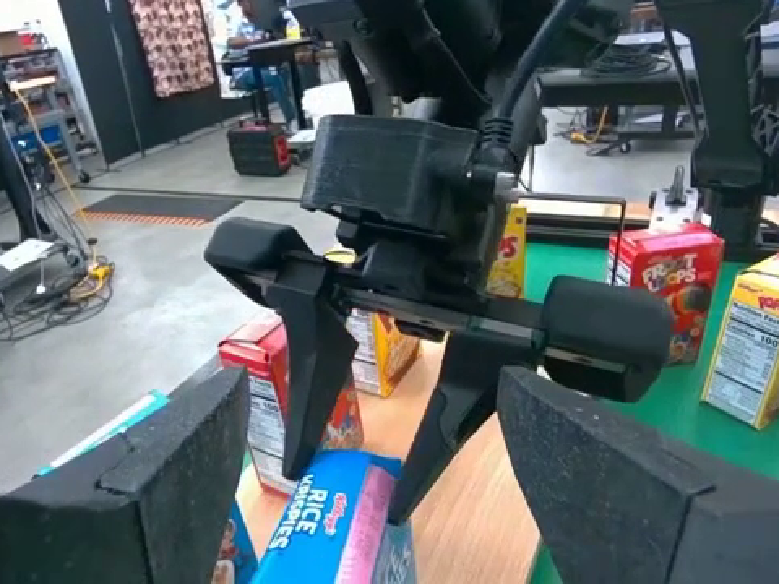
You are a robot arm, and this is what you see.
(1) In which vertical direction, as seen in the image, should the gripper move to get closer to the blue cereal box near <335, 544>?
Solution: down
(2) Does pushing the gripper 2.4 centimetres ahead make its fingertips overshoot the blue cereal box near <335, 544>? Answer yes or no.
Solution: no
